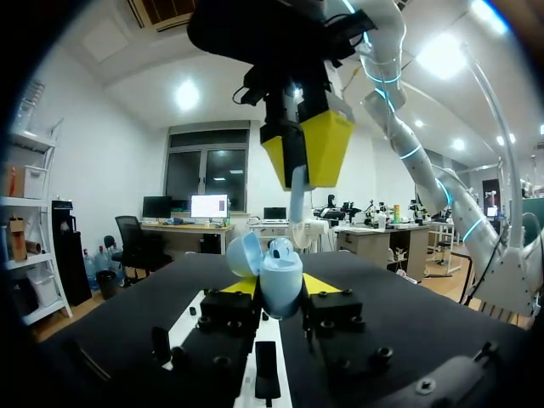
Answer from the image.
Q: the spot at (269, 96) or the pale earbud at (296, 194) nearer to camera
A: The pale earbud at (296, 194).
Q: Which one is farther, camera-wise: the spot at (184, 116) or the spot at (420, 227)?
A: The spot at (184, 116).
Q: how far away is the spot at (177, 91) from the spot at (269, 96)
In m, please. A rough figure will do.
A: Approx. 2.5 meters.
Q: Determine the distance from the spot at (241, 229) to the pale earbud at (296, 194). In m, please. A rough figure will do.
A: Approx. 2.6 meters.
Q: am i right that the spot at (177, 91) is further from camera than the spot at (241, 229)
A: No.
